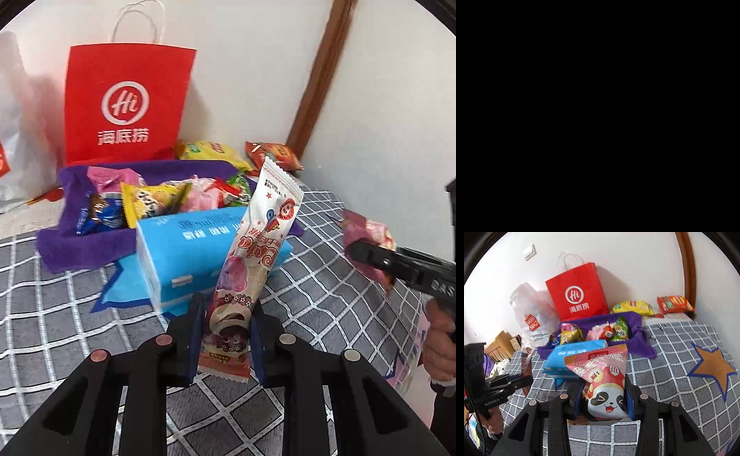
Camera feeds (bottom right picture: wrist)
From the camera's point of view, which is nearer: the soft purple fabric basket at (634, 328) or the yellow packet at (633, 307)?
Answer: soft purple fabric basket
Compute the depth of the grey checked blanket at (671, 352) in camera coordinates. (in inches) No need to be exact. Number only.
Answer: 9
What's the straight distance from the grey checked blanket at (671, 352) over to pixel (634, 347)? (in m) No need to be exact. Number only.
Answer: 0.10
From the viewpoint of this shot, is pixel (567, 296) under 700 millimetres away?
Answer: Yes.
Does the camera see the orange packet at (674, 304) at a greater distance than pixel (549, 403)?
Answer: Yes.
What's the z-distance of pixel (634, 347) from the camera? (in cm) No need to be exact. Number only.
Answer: 26
